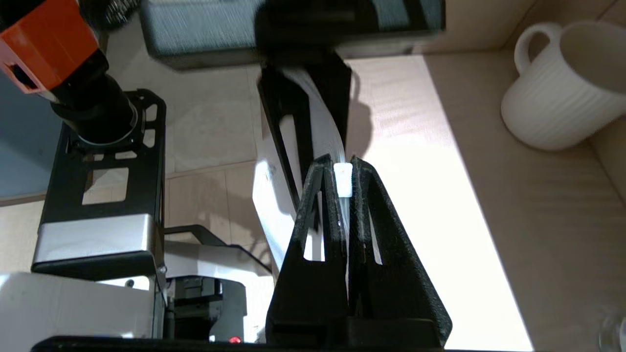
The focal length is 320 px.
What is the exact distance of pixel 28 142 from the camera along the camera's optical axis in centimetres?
85.6

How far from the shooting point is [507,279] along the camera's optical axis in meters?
0.280

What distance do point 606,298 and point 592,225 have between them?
0.225 ft

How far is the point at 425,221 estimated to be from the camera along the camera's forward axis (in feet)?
0.988

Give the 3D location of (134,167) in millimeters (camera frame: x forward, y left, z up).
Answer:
(472, 272, 11)

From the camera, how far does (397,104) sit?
0.360m

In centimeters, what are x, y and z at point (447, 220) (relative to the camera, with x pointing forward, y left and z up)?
(30.2, -12.9, -4.4)

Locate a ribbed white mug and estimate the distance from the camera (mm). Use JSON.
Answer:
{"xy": [562, 88], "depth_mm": 276}

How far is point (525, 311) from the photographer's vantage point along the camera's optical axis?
0.268m

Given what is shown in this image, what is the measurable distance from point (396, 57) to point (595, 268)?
300 mm

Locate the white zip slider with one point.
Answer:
[344, 180]

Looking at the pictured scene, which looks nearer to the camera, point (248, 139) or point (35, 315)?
point (35, 315)

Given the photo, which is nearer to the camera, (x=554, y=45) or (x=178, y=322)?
(x=554, y=45)

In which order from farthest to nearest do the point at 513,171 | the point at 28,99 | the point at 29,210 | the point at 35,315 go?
1. the point at 29,210
2. the point at 28,99
3. the point at 513,171
4. the point at 35,315

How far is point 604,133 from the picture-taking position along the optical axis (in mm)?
323

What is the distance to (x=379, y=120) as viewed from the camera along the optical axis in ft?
1.152

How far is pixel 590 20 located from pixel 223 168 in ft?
3.592

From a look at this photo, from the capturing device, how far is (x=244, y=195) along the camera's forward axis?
1.146 meters

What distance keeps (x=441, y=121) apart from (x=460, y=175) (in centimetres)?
6.8
